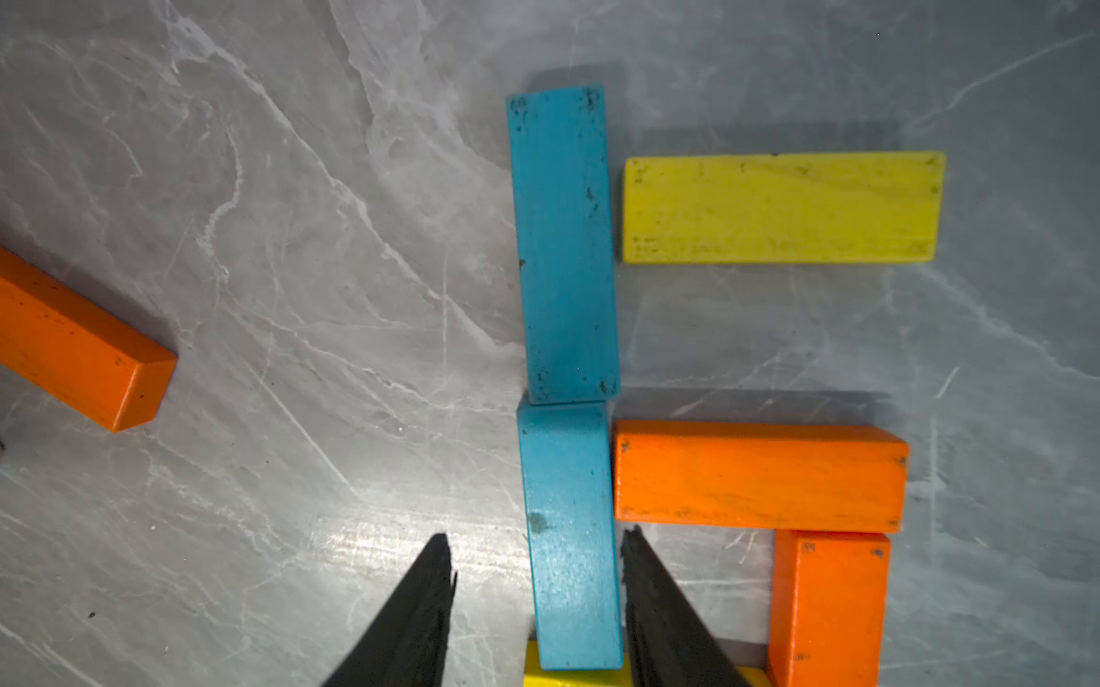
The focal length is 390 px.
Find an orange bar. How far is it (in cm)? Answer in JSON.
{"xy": [696, 473], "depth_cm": 12.6}
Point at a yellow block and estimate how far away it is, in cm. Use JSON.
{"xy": [831, 206], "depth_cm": 11.3}
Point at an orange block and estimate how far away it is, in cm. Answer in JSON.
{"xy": [831, 566], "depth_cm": 12.7}
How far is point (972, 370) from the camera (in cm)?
12.9
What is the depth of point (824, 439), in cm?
12.3
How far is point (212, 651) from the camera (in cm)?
16.4
